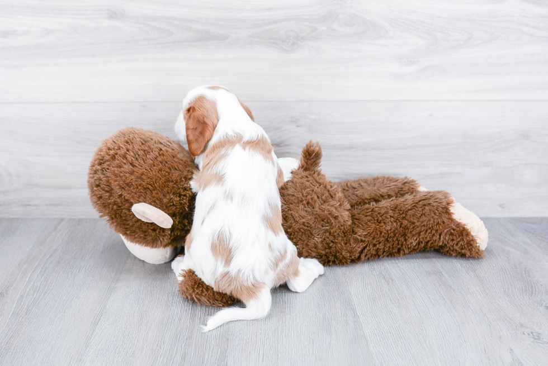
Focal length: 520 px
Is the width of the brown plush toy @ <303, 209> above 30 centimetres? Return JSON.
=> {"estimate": false}
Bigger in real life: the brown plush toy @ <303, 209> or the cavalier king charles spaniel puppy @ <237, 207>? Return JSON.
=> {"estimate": "brown plush toy"}
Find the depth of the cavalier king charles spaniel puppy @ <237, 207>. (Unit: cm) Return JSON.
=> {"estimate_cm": 55.6}
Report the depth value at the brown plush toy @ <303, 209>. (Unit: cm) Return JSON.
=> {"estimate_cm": 65.2}
